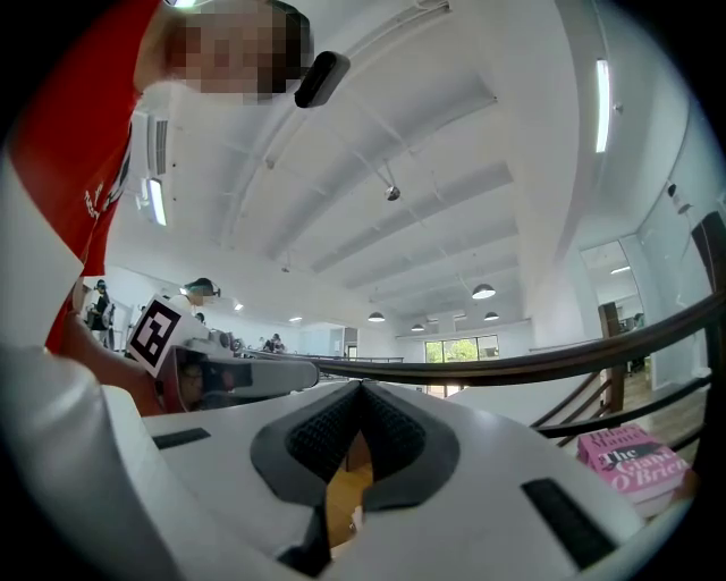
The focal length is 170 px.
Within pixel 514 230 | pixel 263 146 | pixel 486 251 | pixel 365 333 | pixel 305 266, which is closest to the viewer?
pixel 263 146

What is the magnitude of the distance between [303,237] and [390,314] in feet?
13.946

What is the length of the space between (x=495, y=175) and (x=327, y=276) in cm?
505.1

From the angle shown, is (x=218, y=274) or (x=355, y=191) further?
(x=218, y=274)

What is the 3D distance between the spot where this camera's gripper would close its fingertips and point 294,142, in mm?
2890

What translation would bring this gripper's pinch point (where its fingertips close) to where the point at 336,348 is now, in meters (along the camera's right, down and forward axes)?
(-0.933, 1.888, 5.534)

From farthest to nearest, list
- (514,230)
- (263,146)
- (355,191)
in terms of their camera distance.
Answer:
(514,230) → (355,191) → (263,146)

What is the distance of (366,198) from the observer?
9.791ft

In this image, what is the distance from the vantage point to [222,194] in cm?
236.6

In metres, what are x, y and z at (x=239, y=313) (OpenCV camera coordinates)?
(-3.759, 0.655, 4.511)

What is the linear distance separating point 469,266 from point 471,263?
0.399ft

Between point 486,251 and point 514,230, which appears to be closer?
point 514,230

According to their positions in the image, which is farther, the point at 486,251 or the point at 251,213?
the point at 486,251

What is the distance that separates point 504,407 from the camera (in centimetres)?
111.4

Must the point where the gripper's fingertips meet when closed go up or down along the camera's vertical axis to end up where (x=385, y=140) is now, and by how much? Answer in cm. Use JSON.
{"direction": "up", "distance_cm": 224.5}

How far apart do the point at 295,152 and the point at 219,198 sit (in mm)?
1807

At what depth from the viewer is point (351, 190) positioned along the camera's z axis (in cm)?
259.3

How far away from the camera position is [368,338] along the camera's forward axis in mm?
5868

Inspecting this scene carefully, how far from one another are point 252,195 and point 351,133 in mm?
1934

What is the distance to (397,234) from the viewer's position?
12.421 feet

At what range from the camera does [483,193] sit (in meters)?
2.561

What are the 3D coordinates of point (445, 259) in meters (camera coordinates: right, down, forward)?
(2.224, -0.900, 4.375)

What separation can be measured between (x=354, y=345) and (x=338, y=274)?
245.8cm

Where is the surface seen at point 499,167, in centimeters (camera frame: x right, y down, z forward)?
(235.9, -217.1, 210.3)

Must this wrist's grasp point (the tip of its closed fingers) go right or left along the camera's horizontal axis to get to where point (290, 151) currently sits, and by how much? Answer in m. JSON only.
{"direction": "left", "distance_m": 1.061}

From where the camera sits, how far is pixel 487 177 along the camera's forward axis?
234.1 cm

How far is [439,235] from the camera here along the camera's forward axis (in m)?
3.737
